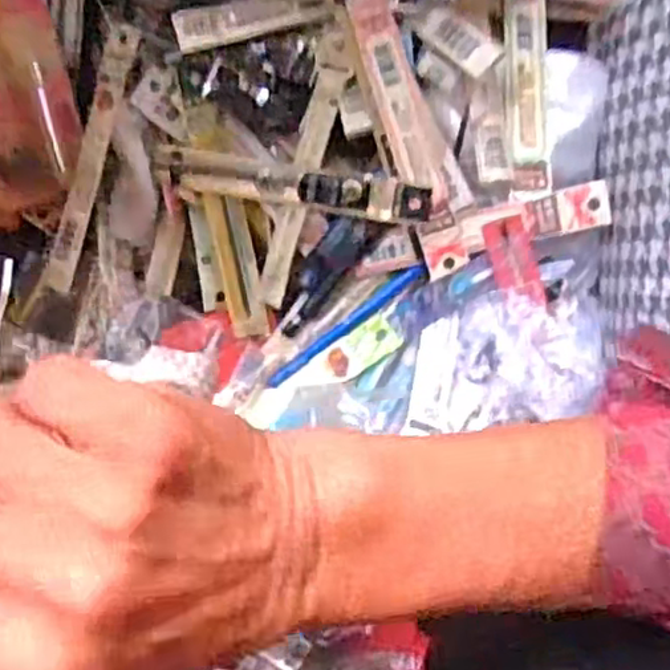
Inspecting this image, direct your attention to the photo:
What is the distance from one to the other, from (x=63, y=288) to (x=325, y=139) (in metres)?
0.200

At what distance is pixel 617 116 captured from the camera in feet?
1.816

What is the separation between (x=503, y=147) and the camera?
555 mm

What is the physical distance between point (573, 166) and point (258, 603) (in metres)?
0.432

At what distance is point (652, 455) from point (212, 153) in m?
0.390

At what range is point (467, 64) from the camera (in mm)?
532

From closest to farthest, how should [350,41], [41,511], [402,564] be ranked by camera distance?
[41,511] < [402,564] < [350,41]

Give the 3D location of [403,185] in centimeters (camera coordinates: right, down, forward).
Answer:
(4.1, -9.2, 54.1)

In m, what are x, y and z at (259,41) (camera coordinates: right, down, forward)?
(-0.048, -0.183, 0.542)

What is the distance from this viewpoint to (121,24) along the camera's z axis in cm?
55.0

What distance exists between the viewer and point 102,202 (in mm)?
566

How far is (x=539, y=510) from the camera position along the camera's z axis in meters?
0.229

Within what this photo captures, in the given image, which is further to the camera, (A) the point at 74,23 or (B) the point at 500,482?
(A) the point at 74,23

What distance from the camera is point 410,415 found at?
51.0 centimetres

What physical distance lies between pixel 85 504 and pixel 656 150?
419 mm

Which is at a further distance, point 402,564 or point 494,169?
point 494,169

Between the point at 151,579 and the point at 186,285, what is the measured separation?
404 mm

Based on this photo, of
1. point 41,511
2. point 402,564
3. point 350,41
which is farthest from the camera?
point 350,41

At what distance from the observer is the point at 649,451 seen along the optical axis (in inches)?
9.15

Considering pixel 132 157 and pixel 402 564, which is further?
pixel 132 157

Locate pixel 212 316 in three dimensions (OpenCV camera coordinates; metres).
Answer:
(-0.082, -0.012, 0.573)

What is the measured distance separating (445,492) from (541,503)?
0.083 ft

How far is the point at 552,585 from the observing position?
0.752ft
